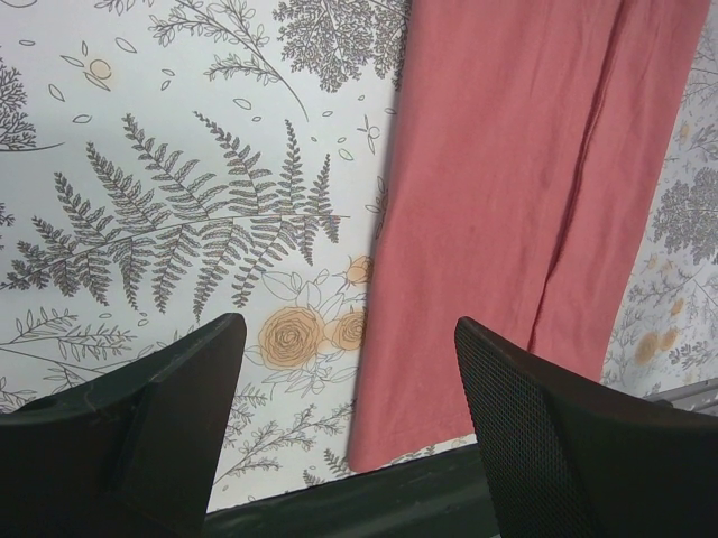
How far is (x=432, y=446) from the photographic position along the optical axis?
347 mm

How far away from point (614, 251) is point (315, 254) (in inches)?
10.56

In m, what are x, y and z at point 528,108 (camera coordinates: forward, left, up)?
(0.282, -0.115, 0.106)

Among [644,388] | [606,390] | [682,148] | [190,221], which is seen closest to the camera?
[606,390]

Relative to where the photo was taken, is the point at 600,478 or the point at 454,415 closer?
the point at 600,478

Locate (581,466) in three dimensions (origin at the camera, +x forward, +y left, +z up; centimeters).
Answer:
(6.7, -3.6, -3.0)

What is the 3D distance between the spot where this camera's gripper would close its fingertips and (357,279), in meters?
0.12

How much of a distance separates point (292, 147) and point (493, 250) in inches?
6.33

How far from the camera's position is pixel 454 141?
10.34 inches

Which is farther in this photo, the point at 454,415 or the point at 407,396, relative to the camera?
the point at 454,415

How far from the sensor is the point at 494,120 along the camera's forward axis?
0.892 ft

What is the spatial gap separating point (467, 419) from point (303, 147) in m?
0.25

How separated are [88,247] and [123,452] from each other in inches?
5.90

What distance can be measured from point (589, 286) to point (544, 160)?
0.13 m

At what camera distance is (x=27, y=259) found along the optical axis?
0.606ft

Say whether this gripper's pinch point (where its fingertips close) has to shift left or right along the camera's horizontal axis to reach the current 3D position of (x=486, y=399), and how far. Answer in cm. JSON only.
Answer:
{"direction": "right", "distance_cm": 3.7}

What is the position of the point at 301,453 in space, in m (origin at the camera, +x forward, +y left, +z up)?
(0.286, 0.032, -0.118)

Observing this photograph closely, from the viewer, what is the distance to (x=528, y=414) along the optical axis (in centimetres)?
8.7

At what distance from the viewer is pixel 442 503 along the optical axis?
1.238ft

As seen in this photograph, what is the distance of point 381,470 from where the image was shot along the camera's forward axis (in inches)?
12.96

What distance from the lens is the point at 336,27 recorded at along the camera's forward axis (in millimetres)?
214

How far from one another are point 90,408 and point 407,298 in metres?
0.23

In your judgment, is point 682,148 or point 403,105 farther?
point 682,148

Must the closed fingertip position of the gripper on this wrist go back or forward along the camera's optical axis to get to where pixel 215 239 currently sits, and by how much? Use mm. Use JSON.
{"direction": "forward", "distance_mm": 69}

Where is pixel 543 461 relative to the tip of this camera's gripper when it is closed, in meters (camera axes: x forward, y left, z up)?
(-0.068, -0.037, -0.017)

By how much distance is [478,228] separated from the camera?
0.963ft

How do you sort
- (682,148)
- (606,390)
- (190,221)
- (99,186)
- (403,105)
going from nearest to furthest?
(606,390), (99,186), (190,221), (403,105), (682,148)
